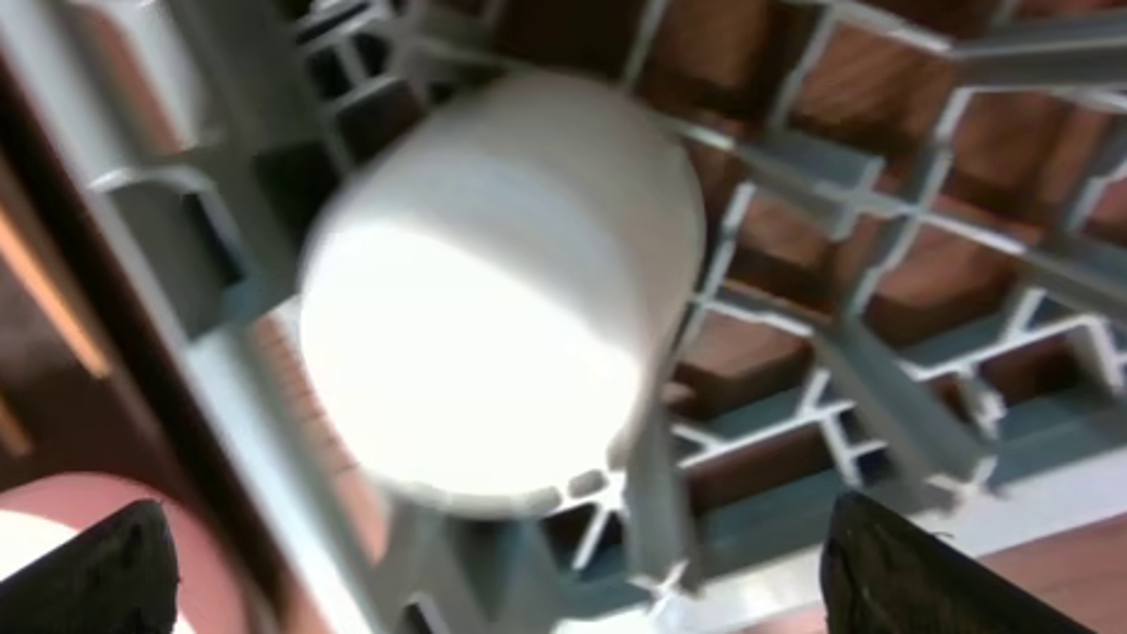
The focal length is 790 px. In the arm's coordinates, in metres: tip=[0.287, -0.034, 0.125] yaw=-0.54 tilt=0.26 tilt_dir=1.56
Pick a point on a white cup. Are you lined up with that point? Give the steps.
White cup: pixel (499, 273)
Going straight down, the gripper lands at: (515, 438)
Error right in the image ≈ -0.003 m
Error up in the image ≈ 0.028 m
Image right, in the arm's axes = (cos(yaw), sin(yaw)) = (cos(-0.54), sin(-0.54)) = (0.858, -0.514)
Image up, in the arm's axes = (-sin(yaw), cos(yaw)) = (0.514, 0.858)
Move = error right × image right + error up × image up = -0.003 × (0.858, -0.514) + 0.028 × (0.514, 0.858) = (0.012, 0.026) m
Goal = tip + move = (0.287, -0.034) + (0.012, 0.026) = (0.299, -0.008) m
Distance to move = √(0.012² + 0.026²) = 0.029 m
Lined up (within 0.02 m)? 0.029 ≥ 0.02, so no
